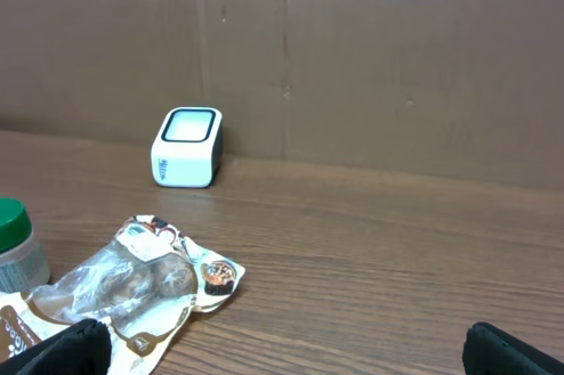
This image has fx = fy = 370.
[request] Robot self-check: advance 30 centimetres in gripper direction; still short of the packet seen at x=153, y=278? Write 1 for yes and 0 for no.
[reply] 0
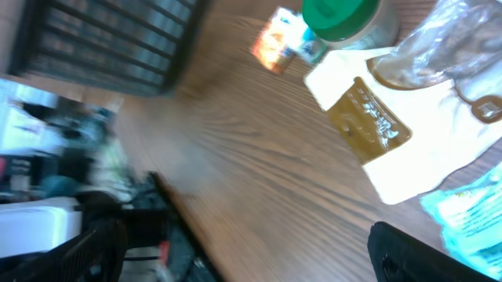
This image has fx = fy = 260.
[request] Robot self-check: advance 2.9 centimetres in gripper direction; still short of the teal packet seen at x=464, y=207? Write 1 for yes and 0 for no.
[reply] 1
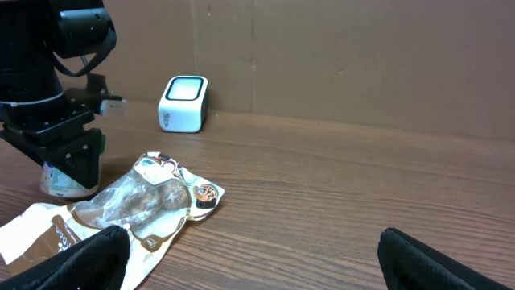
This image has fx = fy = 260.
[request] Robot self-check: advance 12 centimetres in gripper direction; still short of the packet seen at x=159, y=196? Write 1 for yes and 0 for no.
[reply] 1
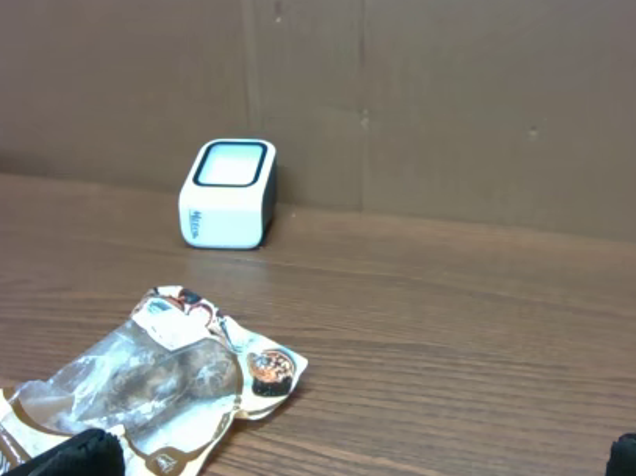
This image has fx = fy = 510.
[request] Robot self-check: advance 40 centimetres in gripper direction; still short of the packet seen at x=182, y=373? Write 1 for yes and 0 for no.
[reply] 0
